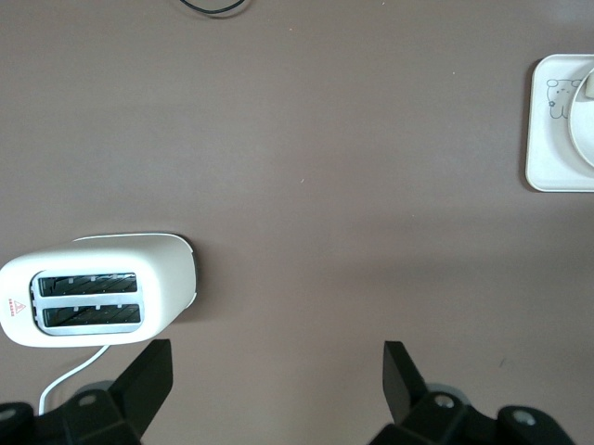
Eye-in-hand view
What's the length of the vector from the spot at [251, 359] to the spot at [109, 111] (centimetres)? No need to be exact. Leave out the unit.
49
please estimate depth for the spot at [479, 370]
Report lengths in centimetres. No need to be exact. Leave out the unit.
64
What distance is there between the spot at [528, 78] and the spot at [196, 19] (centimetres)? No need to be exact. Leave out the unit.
55
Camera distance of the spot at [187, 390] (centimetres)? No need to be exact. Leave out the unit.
64
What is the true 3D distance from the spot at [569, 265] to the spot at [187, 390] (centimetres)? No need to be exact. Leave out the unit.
71
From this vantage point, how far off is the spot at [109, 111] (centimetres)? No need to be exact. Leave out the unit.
59
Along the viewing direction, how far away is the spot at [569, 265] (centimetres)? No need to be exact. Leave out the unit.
62
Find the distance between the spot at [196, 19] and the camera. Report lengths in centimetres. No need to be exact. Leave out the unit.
58
